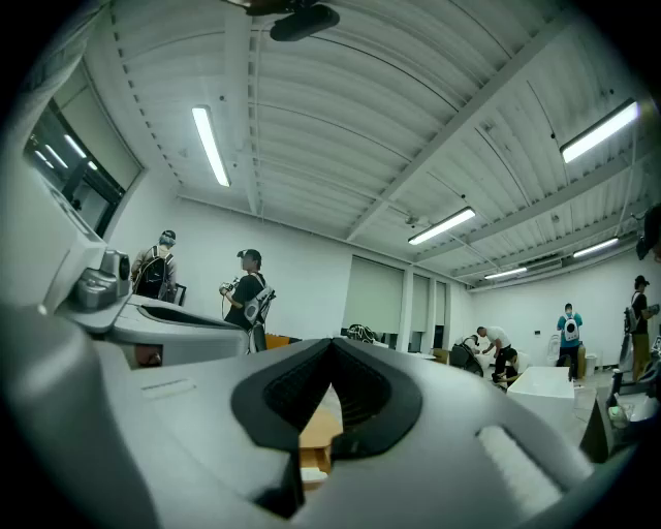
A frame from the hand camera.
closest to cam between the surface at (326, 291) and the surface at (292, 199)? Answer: the surface at (292, 199)
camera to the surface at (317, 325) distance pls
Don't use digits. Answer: two hundred seventy-six centimetres
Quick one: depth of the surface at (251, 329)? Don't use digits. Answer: one hundred forty-one centimetres
